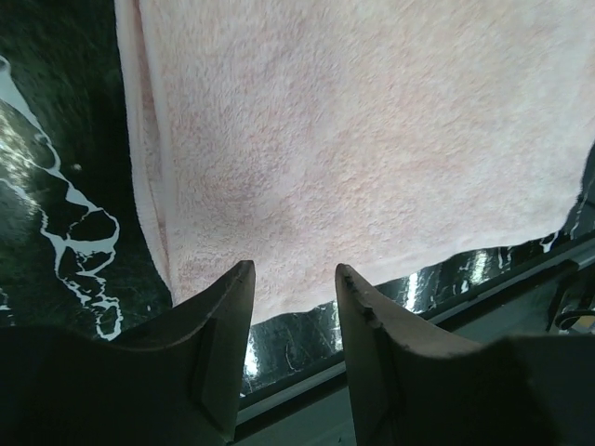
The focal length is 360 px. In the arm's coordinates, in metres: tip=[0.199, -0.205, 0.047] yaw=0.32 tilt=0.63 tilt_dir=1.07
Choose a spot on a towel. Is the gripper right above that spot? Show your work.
Towel: at (383, 137)
Where the gripper would land: (263, 239)
Error right in the image ≈ 0.063 m
Error up in the image ≈ 0.044 m
Image right, in the arm's axes = (cos(yaw), sin(yaw)) = (cos(0.32), sin(0.32)) = (0.949, 0.315)
Image up, in the arm's axes = (-sin(yaw), cos(yaw)) = (-0.315, 0.949)
Move = error right × image right + error up × image up = 0.063 × (0.949, 0.315) + 0.044 × (-0.315, 0.949) = (0.046, 0.062) m
New position = tip + move = (0.199, -0.205) + (0.046, 0.062) = (0.245, -0.143) m
Length of the move = √(0.046² + 0.062²) = 0.077 m
Lined up (within 0.02 m)? 0.077 ≥ 0.02, so no
